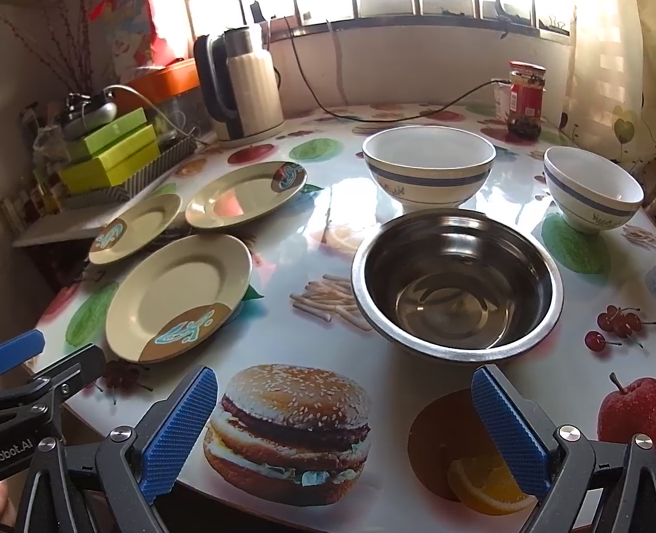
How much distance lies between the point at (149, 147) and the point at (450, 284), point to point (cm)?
62.7 centimetres
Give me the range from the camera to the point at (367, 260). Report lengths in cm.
18.7 centimetres
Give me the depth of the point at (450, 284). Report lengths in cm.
20.2 centimetres
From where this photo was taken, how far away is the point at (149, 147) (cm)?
53.3 centimetres
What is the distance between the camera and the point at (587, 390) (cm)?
12.3 centimetres
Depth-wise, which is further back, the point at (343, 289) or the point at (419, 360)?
The point at (343, 289)
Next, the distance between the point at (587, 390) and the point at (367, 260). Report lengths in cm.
16.3 centimetres
